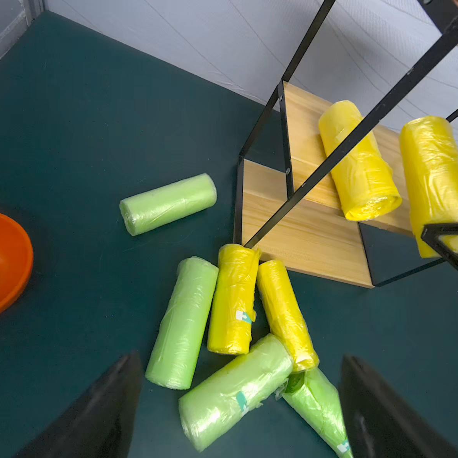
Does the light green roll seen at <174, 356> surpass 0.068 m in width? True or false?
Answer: False
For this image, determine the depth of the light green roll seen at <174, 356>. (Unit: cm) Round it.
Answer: 29 cm
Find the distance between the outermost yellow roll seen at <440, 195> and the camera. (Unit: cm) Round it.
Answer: 26 cm
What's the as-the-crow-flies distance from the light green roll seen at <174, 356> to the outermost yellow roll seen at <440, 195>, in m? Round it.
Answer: 0.32 m
